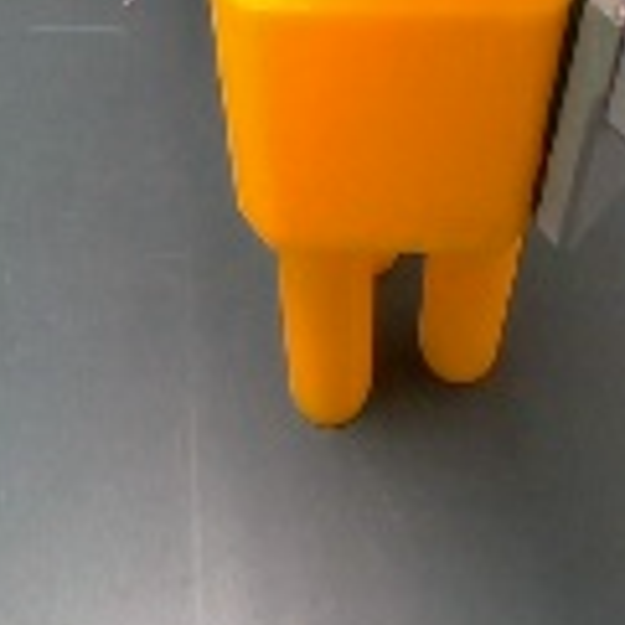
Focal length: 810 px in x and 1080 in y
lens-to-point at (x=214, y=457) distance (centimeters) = 18.5
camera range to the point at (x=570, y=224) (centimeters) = 12.3
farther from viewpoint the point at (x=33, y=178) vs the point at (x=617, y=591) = point at (x=33, y=178)
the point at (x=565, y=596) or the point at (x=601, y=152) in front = point at (x=601, y=152)
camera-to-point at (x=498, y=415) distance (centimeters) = 18.5
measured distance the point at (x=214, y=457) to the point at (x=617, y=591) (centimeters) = 8.9
